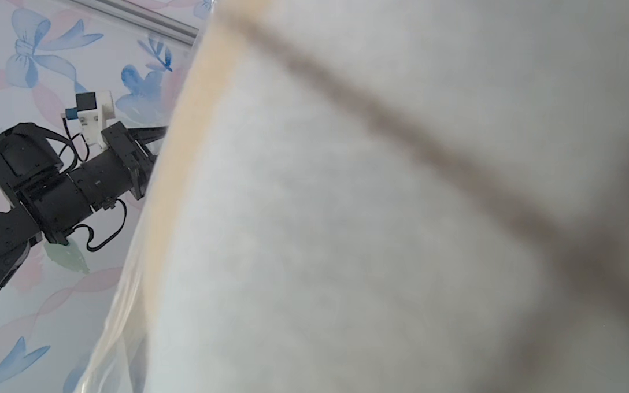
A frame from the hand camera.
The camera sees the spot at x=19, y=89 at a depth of 65.2 centimetres.
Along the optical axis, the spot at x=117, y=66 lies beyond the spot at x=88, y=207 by 29.2 centimetres.
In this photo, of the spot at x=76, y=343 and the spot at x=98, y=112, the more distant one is the spot at x=76, y=343.
